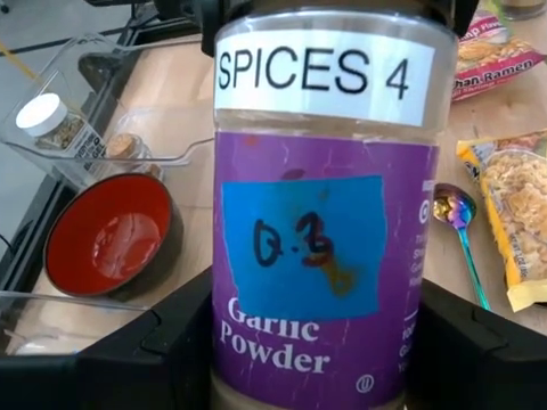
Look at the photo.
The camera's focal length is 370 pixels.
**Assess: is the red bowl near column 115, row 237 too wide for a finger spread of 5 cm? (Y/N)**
Y.

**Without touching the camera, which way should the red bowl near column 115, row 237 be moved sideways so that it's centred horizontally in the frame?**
Right.

